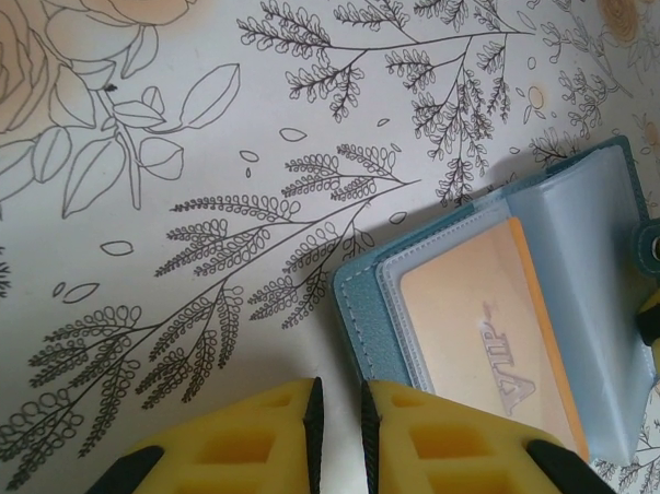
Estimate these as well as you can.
Tell me the distance from the viewpoint to pixel (497,291). Answer in cm. No need to be exact.
=> 12
Identify whichever of pixel (427,172) and pixel (148,282) lies farther from the camera.
=> pixel (427,172)
How far away does pixel (61,448) sit from the point where this was shot? Answer in cm. No need to be exact.
=> 8
Can you tell if pixel (651,338) is closer to the camera than pixel (56,66)?
=> no
Along the viewing direction, how far away is pixel (294,365)? Answer in cm. No need to be exact.
=> 10
